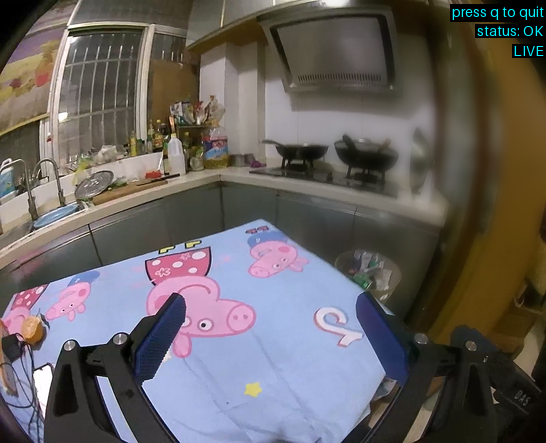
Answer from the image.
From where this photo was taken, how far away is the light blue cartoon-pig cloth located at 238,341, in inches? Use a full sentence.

In camera coordinates, the light blue cartoon-pig cloth located at 238,341 has a depth of 13.4 inches.

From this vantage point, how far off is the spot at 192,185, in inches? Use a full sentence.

Relative to the camera, the spot at 192,185 sits at a depth of 39.4 inches.

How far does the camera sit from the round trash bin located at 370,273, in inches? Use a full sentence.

The camera is separated from the round trash bin located at 370,273 by 22.4 inches.

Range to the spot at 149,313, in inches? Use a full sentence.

Relative to the camera, the spot at 149,313 sits at a depth of 14.6 inches.

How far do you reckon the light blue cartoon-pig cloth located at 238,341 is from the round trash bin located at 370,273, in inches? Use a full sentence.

Measured in 3D, the distance from the light blue cartoon-pig cloth located at 238,341 to the round trash bin located at 370,273 is 16.9 inches.

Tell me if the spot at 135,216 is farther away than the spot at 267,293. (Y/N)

Y

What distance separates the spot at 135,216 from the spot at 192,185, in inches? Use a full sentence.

Taking depth into account, the spot at 135,216 and the spot at 192,185 are 13.2 inches apart.

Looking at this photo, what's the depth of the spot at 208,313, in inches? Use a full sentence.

The estimated depth of the spot at 208,313 from the camera is 15.5 inches.

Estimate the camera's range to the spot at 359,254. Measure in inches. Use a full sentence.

The spot at 359,254 appears at a camera distance of 24.5 inches.

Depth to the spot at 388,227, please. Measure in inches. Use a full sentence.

The range from the camera to the spot at 388,227 is 28.3 inches.

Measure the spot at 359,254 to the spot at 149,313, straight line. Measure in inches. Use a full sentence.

A string stretched from the spot at 359,254 to the spot at 149,313 would measure 23.8 inches.

